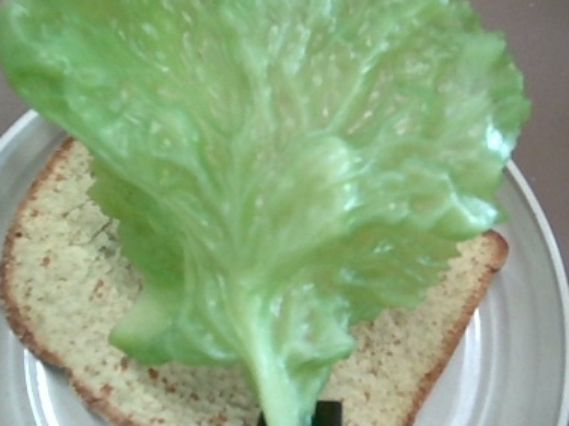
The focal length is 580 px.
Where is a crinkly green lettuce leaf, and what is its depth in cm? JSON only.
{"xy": [273, 146], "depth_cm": 12.0}
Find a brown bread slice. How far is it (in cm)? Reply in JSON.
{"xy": [71, 283], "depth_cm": 17.4}
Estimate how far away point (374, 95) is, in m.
0.122
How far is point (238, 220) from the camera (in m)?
0.122
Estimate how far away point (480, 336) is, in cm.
20.4
